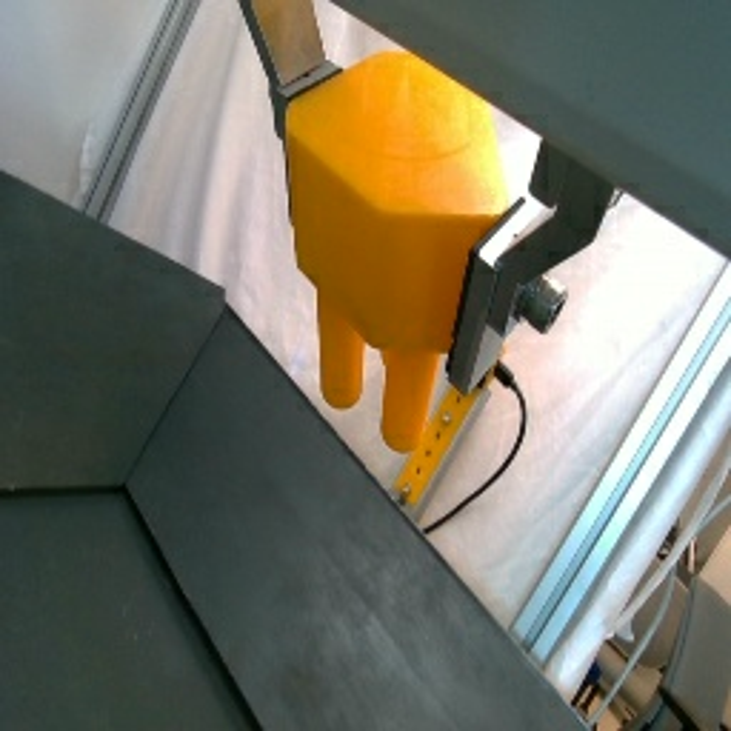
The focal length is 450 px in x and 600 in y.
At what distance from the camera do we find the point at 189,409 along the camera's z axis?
0.518m

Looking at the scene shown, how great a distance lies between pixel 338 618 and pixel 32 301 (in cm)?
34.9

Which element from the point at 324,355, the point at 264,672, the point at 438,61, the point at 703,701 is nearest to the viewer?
the point at 438,61

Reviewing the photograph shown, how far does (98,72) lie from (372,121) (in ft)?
3.114

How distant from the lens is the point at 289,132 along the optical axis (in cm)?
13.0

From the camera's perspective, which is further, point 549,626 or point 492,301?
point 549,626

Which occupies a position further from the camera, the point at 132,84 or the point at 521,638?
the point at 132,84

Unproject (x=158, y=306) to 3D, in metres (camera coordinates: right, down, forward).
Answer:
(-0.229, -0.054, 0.515)

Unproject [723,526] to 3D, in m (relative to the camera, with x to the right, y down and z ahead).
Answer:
(1.745, 0.564, 2.106)

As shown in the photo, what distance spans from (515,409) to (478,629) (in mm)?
203

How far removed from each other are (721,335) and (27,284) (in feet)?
2.161

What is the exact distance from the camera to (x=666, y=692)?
143.4 cm

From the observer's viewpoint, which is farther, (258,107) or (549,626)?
(258,107)

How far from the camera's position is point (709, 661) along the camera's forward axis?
59.39 inches

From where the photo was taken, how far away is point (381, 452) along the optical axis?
57.7 cm

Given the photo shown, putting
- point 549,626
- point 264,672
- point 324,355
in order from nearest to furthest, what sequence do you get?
point 324,355 < point 264,672 < point 549,626

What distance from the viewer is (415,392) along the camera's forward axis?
0.168 metres

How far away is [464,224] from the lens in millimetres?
111

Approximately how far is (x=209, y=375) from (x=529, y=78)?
524 millimetres

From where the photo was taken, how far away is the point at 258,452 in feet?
1.628

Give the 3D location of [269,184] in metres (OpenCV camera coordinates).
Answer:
(-0.148, -0.235, 0.759)

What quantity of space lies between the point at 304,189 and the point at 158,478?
40.8 cm

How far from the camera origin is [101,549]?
0.397 metres
